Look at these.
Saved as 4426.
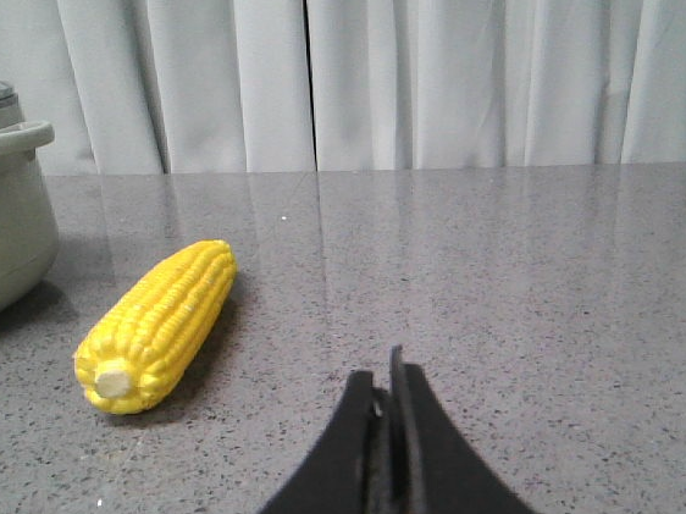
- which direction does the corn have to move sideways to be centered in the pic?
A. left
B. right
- B
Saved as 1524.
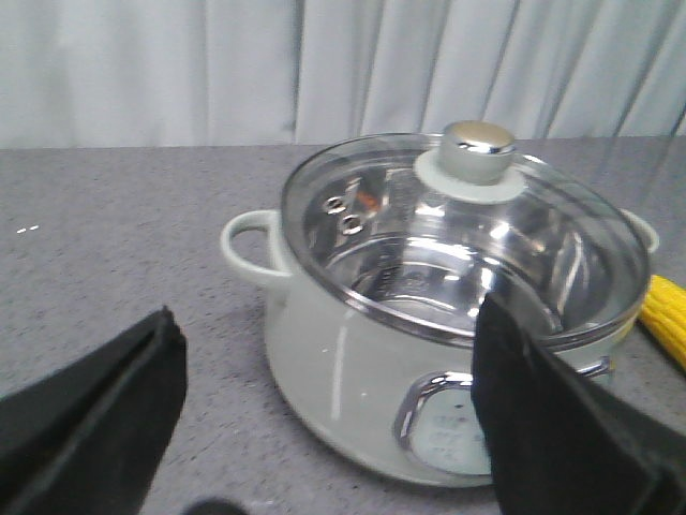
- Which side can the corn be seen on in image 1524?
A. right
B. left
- A
